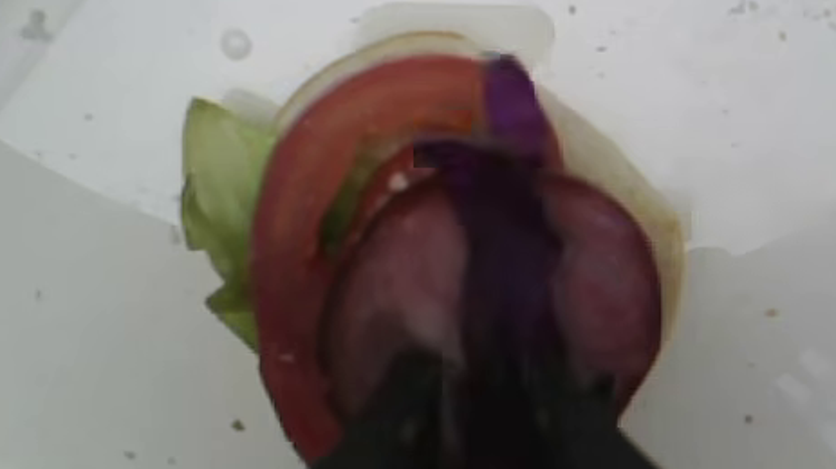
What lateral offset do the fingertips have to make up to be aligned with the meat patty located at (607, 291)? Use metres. 0.022 right
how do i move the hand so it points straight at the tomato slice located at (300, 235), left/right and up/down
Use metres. 0.031 left, 0.010 up
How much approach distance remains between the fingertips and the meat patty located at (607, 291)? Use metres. 0.033
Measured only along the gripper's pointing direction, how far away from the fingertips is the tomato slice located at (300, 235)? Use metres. 0.041
